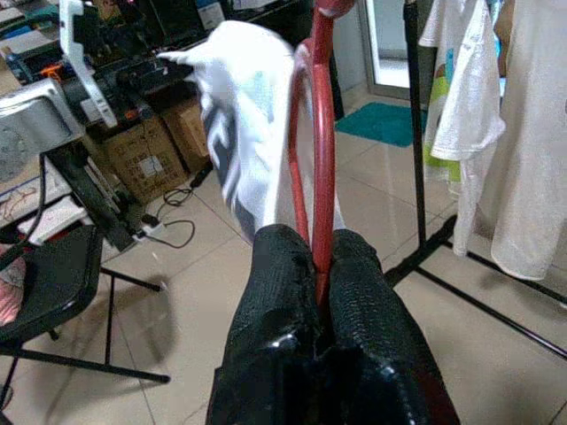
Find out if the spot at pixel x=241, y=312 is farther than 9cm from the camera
no
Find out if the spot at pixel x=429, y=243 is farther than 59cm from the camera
yes
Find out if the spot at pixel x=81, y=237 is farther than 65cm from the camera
yes
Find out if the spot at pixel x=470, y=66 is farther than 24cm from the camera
yes
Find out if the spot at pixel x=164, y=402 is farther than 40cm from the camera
yes
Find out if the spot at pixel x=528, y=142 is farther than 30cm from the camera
yes
